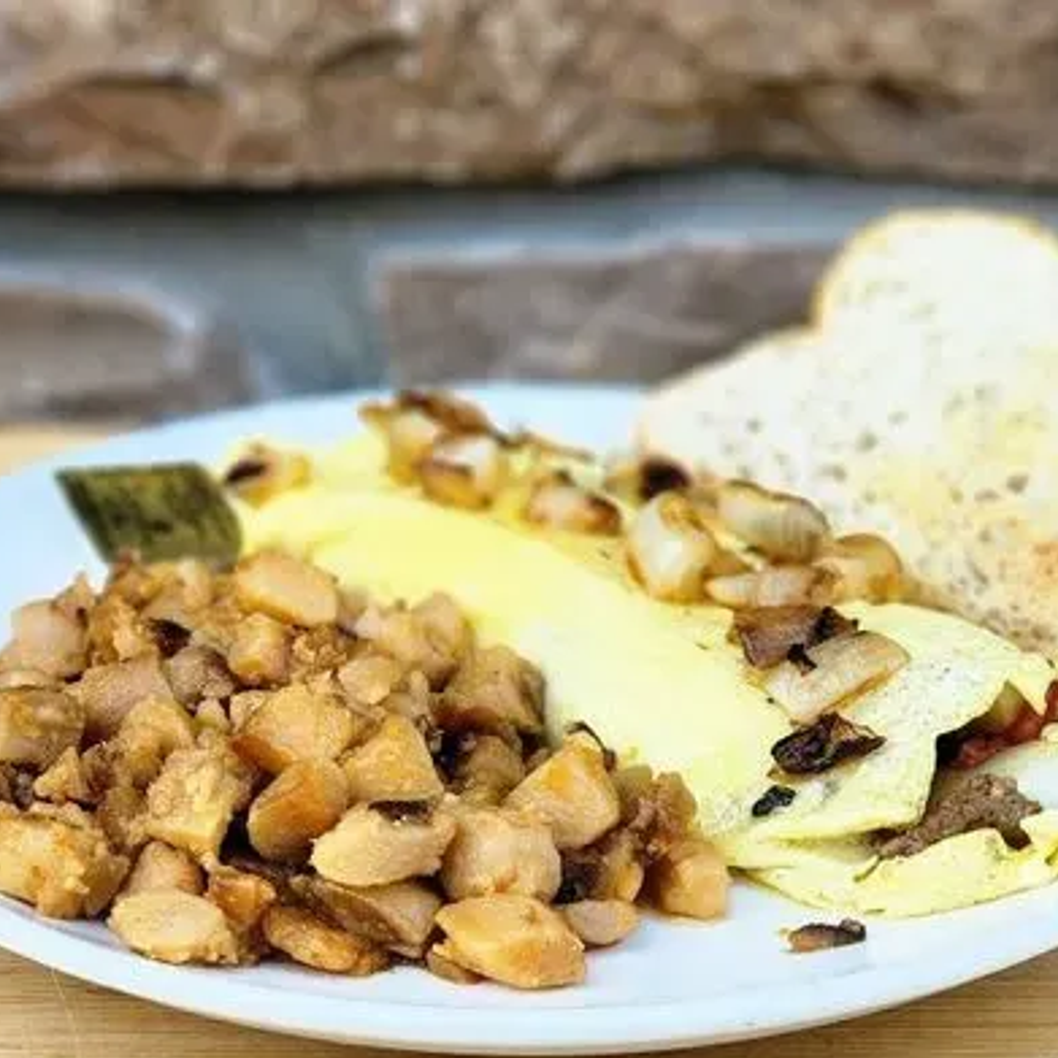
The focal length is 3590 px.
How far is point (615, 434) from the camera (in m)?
0.814
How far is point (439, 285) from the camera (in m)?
0.904
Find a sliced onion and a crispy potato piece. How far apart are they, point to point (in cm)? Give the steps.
Sliced onion: pixel (1056, 775), depth ≈ 62.2 cm
Crispy potato piece: pixel (512, 940), depth ≈ 56.6 cm
Difference across the image ≈ 9.7 cm
Depth difference = 62.2 - 56.6 = 5.6 cm
Total distance = sqrt(difference across the image^2 + depth difference^2) = sqrt(9.7^2 + 5.6^2) = 11.2 cm
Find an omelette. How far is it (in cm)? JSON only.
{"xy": [734, 699], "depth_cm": 63.6}
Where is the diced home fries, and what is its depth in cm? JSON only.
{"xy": [296, 780], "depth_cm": 58.7}
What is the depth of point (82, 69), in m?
0.870
